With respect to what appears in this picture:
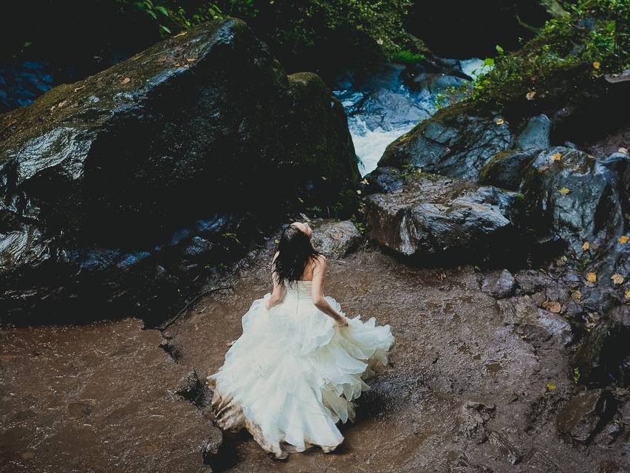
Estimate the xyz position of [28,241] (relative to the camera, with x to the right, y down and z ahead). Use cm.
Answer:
(-333, 6, 508)

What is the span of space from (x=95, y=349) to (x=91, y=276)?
3.14ft

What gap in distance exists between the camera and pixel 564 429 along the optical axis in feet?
12.8

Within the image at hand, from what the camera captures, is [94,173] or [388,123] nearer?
[94,173]

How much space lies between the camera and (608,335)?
173 inches

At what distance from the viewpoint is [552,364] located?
471 cm

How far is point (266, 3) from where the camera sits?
11.9 m

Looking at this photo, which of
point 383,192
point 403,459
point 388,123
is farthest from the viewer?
point 388,123

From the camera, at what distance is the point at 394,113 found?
13215mm

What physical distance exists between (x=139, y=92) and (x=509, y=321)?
5499 mm

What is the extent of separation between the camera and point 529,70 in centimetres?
931

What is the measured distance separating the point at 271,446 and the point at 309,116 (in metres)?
5.85

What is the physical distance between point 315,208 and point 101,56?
193 inches

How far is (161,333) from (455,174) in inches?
239

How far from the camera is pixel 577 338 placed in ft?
16.6

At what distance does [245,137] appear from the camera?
692 centimetres

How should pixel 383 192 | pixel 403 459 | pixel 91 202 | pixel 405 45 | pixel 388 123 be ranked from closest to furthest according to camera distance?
1. pixel 403 459
2. pixel 91 202
3. pixel 383 192
4. pixel 388 123
5. pixel 405 45

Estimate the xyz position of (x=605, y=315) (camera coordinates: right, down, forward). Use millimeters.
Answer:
(3388, 919, 5309)

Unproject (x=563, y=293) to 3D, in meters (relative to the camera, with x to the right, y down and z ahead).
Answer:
(3.14, 0.72, 5.74)

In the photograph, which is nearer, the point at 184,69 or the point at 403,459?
the point at 403,459

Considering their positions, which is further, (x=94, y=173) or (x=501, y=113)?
(x=501, y=113)

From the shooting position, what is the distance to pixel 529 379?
14.9 feet

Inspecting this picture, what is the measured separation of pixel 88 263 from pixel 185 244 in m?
1.43
